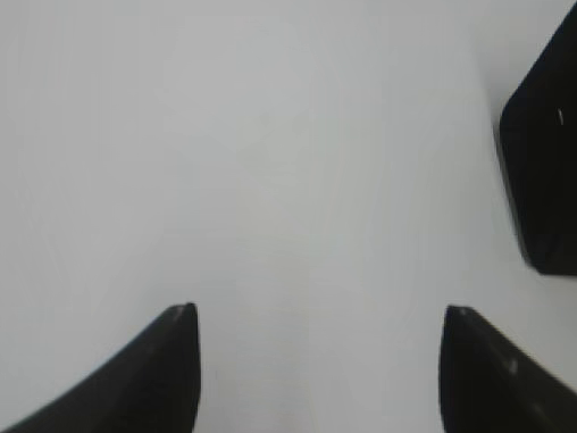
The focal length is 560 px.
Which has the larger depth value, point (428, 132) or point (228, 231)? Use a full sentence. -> Comparing point (428, 132) with point (228, 231), the object at greater depth is point (428, 132).
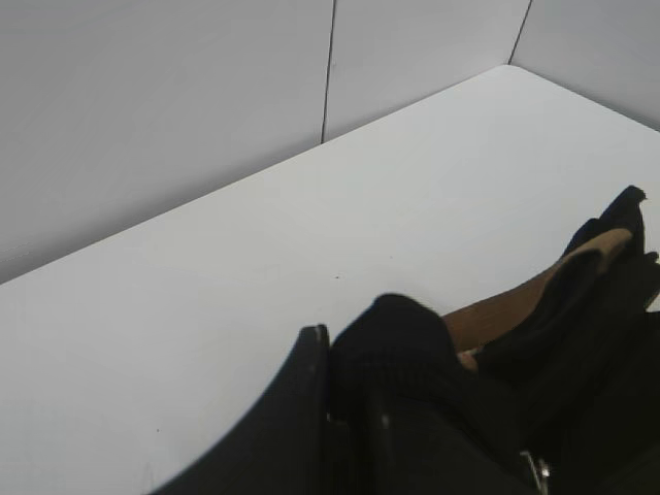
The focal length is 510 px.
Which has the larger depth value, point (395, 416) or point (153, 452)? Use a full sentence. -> Comparing point (395, 416) with point (153, 452), the object at greater depth is point (153, 452).
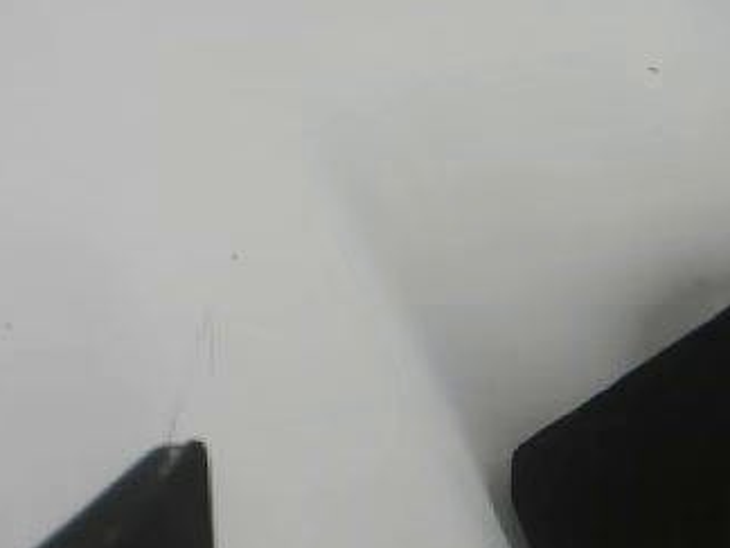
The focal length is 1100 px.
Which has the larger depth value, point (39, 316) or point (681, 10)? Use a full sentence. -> Comparing point (39, 316) with point (681, 10), the object at greater depth is point (681, 10).
